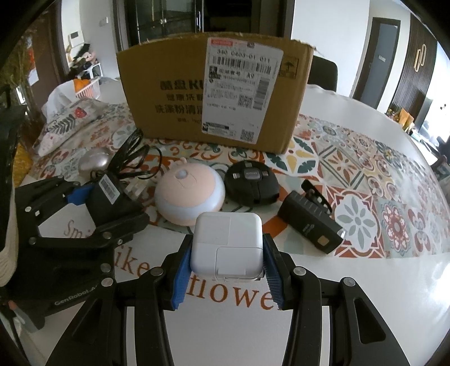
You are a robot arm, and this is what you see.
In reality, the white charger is 4.3 cm wide.
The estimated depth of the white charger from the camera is 10.0 cm.
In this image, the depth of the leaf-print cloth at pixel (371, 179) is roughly 21.4 cm.
